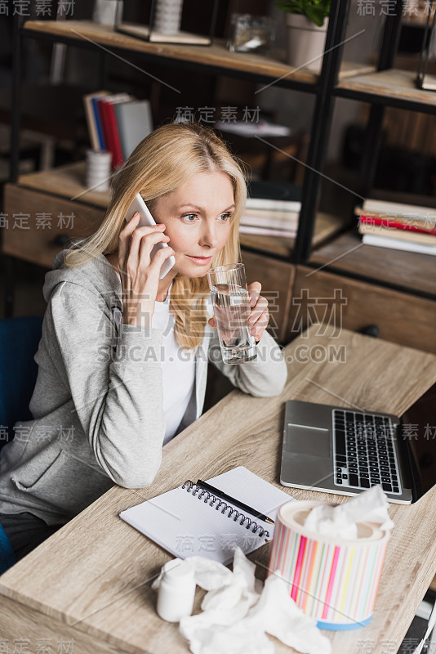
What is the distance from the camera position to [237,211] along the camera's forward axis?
1532 mm

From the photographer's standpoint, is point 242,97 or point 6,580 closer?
point 6,580

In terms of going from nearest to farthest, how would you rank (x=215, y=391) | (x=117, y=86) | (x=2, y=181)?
1. (x=215, y=391)
2. (x=2, y=181)
3. (x=117, y=86)

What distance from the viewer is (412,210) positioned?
6.90 ft

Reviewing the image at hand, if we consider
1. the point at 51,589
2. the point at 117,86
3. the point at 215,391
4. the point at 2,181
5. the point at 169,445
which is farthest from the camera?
the point at 117,86

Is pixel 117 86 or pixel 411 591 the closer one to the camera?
pixel 411 591

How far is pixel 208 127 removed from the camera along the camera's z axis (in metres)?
1.52

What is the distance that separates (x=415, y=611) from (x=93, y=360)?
2.15 ft

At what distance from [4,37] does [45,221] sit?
12.7ft

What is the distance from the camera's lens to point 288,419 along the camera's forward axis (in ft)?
4.95

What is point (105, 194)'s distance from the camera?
7.64 feet

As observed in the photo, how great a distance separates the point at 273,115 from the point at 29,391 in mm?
3181

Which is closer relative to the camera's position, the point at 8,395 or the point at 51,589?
the point at 51,589

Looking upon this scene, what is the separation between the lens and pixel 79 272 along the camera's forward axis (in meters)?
1.35

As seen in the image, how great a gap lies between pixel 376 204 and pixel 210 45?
666mm

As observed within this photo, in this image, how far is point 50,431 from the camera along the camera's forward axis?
1382mm

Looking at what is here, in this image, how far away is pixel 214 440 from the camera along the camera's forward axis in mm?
1405

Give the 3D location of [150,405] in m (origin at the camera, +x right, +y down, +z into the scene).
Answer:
(-0.12, 0.13, 1.25)

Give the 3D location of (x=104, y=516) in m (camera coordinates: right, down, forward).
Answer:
(-0.18, 0.30, 1.14)

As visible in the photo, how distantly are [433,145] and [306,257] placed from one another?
4.89m

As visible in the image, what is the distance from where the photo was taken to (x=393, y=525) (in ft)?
3.06

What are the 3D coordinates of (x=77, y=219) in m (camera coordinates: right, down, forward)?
(-0.44, -0.34, 2.28)

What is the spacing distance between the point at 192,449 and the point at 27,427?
337 millimetres
